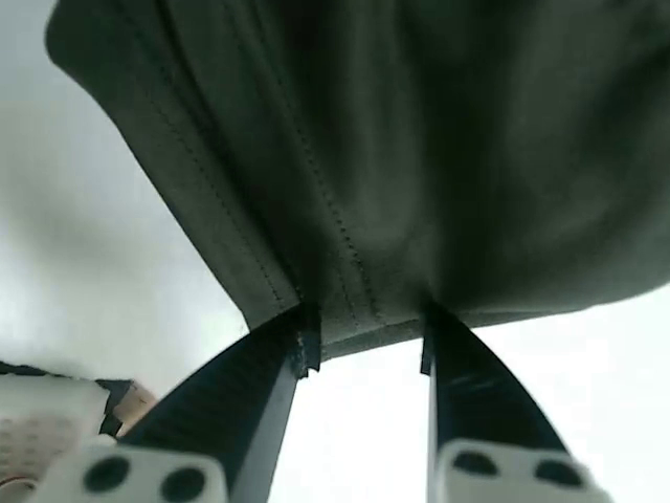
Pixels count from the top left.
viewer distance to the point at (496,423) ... 0.084 m.
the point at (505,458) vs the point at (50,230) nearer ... The point at (505,458).
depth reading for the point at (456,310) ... 0.130 m.
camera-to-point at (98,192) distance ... 0.128 m.
